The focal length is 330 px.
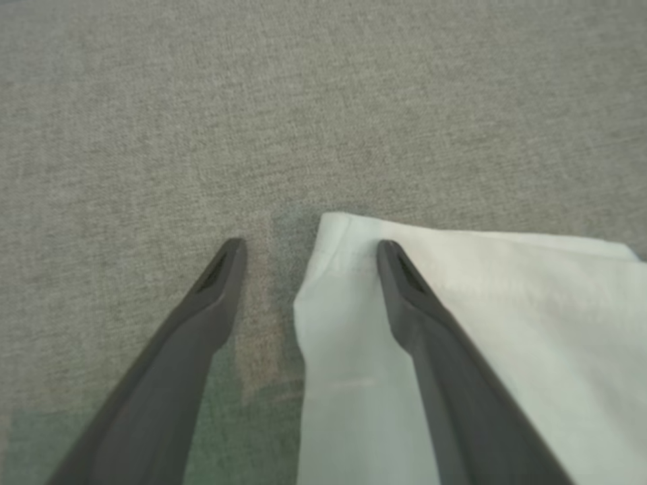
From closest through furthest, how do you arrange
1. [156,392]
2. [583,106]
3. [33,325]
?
1. [156,392]
2. [33,325]
3. [583,106]

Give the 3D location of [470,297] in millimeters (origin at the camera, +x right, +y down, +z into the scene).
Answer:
(42, 16, 97)

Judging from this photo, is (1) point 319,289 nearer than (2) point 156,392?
No

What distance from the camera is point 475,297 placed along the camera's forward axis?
9.7 cm

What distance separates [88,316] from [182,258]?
0.030m

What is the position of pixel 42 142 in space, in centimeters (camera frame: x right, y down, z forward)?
(-8.7, -3.1, 9.2)

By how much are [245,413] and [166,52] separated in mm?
114

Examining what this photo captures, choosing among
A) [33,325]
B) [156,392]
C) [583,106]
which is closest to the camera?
[156,392]

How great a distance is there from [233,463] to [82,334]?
5.5 cm

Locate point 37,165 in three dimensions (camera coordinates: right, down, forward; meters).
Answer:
(-0.087, -0.023, 0.091)

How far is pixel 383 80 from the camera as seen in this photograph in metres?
0.105

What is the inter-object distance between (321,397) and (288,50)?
0.107 metres

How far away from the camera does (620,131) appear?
0.362 feet

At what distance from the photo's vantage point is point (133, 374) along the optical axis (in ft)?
0.200

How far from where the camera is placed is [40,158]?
91mm

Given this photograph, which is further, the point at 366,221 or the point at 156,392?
the point at 366,221

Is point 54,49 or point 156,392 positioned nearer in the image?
point 156,392

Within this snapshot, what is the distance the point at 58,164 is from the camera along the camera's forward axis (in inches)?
3.60

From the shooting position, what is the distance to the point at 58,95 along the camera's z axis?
95 millimetres

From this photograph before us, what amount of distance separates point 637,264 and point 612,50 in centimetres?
7.8

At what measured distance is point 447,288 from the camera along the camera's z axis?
3.81 inches

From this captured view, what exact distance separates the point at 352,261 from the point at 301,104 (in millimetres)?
52

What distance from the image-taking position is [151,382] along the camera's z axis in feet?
0.199
